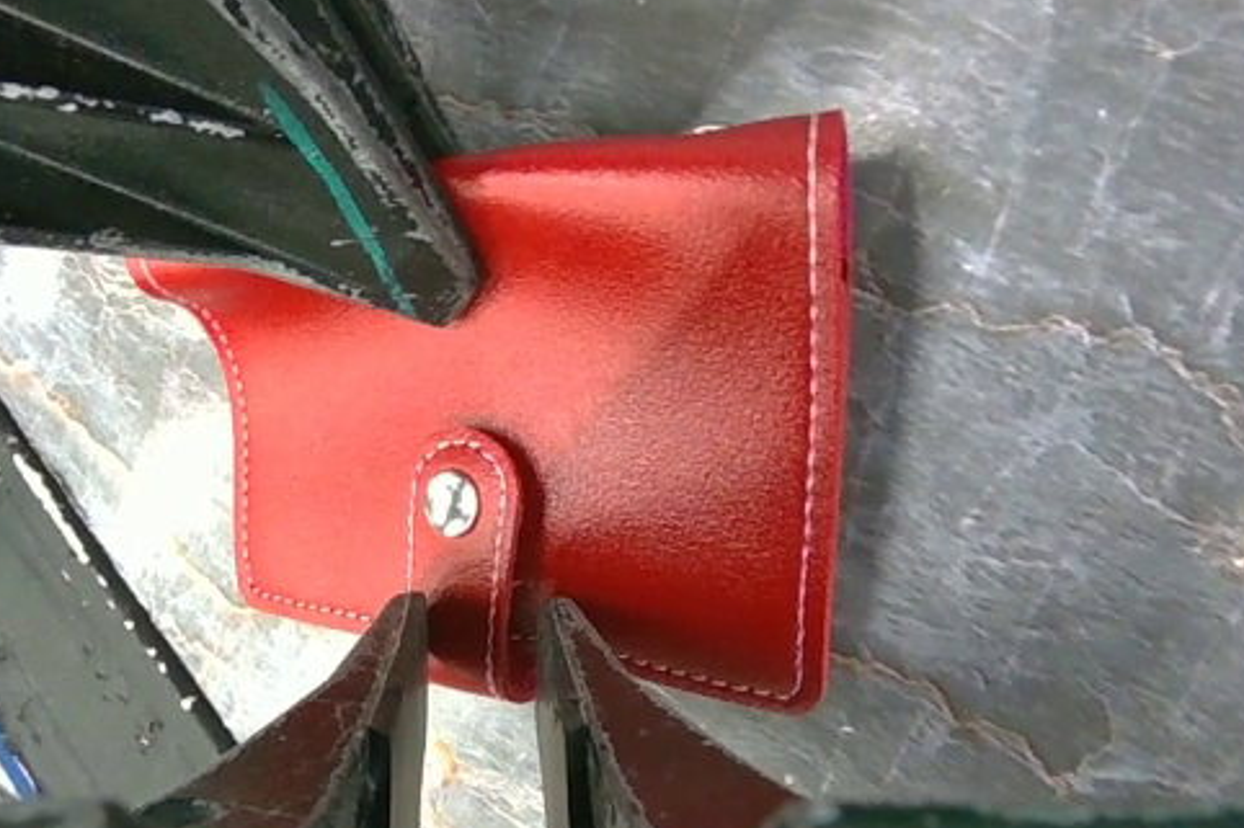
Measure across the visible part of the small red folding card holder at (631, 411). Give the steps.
Physical size ≈ 7.5 cm
Opposite edges: (490, 156), (490, 692)
Size in pixels = 692 - 156 = 536 px
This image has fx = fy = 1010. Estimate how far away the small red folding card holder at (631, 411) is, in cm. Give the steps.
Distance = focal length * physical size / size in pixels = 1010 * 7.5 / 536 = 14.1 cm
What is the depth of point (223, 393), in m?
0.19
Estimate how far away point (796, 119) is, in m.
0.12
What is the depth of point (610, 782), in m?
0.08
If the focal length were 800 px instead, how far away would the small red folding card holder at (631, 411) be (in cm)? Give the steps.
Distance = focal length * physical size / size in pixels = 800 * 7.5 / 536 = 11.2 cm
